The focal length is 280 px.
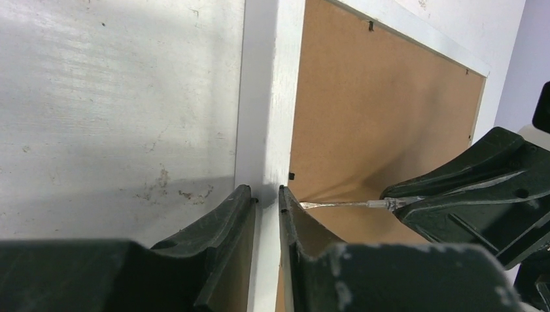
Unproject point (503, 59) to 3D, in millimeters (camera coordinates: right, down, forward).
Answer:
(471, -198, 578)

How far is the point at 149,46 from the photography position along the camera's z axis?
0.118 metres

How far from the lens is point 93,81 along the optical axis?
107 mm

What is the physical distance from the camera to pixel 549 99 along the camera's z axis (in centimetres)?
21.8

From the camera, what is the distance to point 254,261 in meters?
0.162

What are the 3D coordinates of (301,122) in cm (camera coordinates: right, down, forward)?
(1.7, -2.1, 17.8)

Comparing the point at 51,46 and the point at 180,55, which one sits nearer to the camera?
the point at 51,46

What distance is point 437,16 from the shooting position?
322 millimetres

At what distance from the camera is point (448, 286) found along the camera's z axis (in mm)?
30

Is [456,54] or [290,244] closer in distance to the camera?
[290,244]

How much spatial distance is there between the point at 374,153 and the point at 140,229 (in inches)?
7.57

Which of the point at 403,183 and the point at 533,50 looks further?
the point at 533,50

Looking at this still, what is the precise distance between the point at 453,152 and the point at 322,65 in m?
0.311

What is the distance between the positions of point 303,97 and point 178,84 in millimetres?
75

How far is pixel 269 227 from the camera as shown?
6.30 inches

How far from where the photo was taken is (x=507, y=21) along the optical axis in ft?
1.759

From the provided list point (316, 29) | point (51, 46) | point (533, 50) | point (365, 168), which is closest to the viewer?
point (51, 46)

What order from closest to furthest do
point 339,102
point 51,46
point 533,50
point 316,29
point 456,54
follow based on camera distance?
point 51,46 → point 316,29 → point 339,102 → point 456,54 → point 533,50

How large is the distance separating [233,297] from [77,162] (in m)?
0.080

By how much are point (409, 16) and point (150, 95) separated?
211 mm

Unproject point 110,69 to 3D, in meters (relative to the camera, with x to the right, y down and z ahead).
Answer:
(-0.064, -0.034, 0.110)

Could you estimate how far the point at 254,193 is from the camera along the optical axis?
153 mm

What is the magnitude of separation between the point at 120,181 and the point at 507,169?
0.262m
